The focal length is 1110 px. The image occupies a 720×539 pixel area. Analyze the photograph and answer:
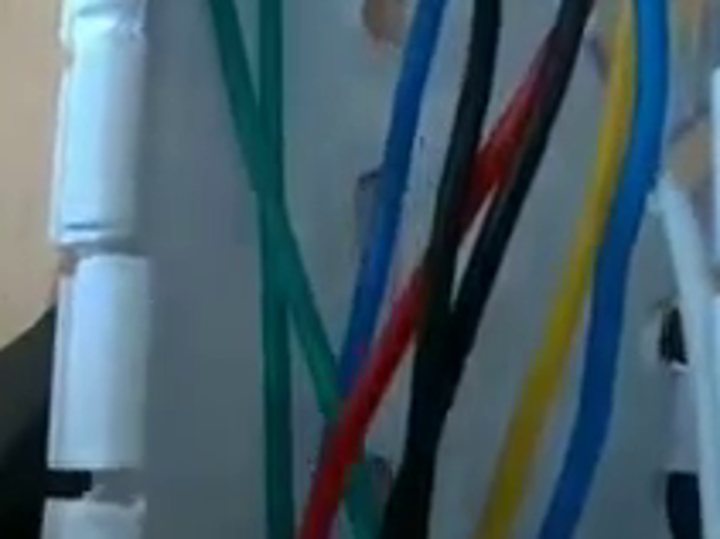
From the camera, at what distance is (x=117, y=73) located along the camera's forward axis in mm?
78

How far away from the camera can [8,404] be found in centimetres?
8.1

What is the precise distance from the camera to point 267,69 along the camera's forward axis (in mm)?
125

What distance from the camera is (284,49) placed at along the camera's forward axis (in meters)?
0.13

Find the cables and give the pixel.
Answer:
(493, 49)

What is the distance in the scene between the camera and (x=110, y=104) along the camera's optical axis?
7.7 centimetres

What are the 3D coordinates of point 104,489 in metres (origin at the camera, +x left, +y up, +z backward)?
(0.017, -0.015, -0.075)

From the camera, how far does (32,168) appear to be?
136 millimetres

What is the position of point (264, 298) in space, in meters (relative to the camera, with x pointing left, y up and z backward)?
(0.011, -0.003, -0.123)

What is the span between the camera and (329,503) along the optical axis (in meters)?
0.11

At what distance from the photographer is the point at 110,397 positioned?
0.07 m
